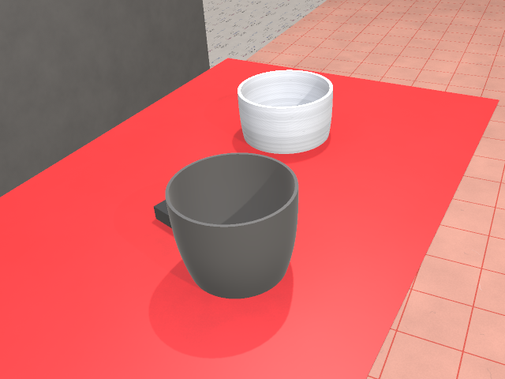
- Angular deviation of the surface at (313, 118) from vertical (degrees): 1
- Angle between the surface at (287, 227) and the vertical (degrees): 2
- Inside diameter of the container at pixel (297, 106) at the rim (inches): 3
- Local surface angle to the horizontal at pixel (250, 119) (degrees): 88
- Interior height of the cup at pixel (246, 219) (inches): 2
